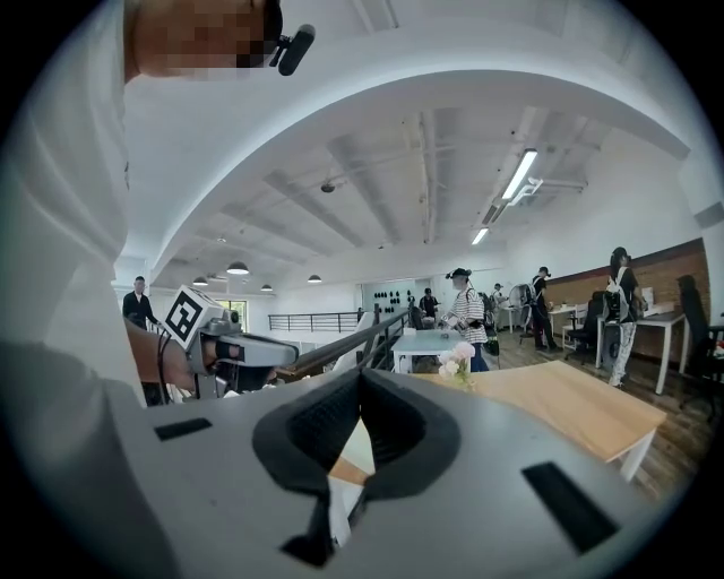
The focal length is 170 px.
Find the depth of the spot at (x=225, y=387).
0.181 m from the camera.
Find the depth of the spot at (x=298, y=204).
3.434 m from the camera.
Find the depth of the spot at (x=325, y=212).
4.205 m from the camera.
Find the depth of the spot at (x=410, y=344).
1.850 m from the camera.
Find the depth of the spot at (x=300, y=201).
3.473 m from the camera.
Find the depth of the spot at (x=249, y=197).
3.013 m from the camera.
